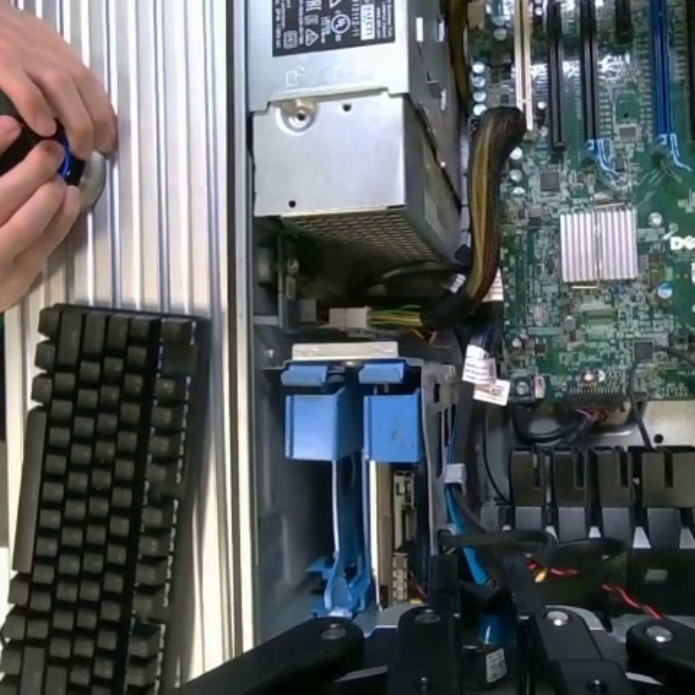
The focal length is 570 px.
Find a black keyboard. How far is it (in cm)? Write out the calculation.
Pixel: (113, 430)
Opposite edges: (20, 496), (186, 515)
Size in the image = √((186 - 20)² + (515 - 496)²) = 167 px
Physical size ≈ 11.9 cm
Distance from the camera = focal length · physical size / size in the image = 570 · 11.9 / 167 = 40.6 cm
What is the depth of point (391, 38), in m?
0.214
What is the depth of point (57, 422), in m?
0.394
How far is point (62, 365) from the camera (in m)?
0.393
